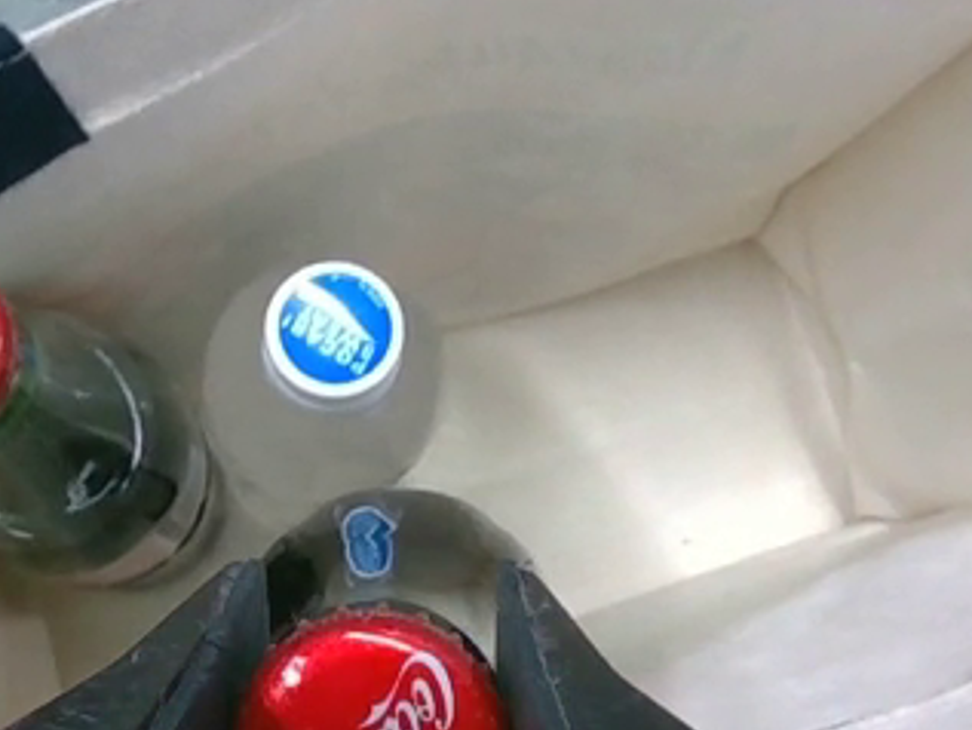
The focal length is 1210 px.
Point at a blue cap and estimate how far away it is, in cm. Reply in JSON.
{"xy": [332, 326], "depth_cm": 25.6}
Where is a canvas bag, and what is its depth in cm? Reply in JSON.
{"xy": [850, 170], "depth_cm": 39.3}
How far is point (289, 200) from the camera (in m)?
0.333
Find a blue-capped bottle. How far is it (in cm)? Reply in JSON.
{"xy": [320, 384], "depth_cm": 25.4}
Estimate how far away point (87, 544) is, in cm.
26.0
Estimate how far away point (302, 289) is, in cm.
25.6
